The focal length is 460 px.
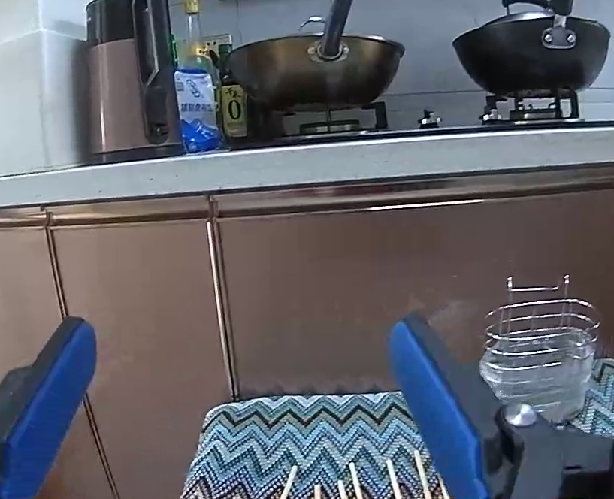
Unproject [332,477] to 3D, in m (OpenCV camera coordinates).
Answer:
(0.034, 0.249, 0.460)

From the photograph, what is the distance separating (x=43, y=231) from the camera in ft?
1.984

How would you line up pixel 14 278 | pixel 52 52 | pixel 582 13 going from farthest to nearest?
pixel 582 13 > pixel 14 278 > pixel 52 52

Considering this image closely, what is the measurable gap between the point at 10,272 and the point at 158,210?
298 millimetres

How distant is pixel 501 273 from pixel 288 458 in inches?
13.79

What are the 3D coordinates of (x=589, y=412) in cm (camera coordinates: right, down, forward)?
(35.9, 21.1, 47.6)

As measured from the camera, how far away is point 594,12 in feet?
3.151

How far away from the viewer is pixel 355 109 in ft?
2.813

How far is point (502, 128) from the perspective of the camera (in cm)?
58.9

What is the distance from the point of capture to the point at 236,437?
20.89 inches

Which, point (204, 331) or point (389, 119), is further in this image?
point (389, 119)

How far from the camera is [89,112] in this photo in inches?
24.18

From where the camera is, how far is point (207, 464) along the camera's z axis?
1.551ft

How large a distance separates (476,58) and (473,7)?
0.387 m

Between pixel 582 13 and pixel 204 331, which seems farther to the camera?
pixel 582 13

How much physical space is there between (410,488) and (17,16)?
82.3 centimetres

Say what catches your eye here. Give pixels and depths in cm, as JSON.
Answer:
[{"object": "zigzag-patterned cloth", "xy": [242, 456], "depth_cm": 49.4}]

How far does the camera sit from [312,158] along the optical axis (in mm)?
545
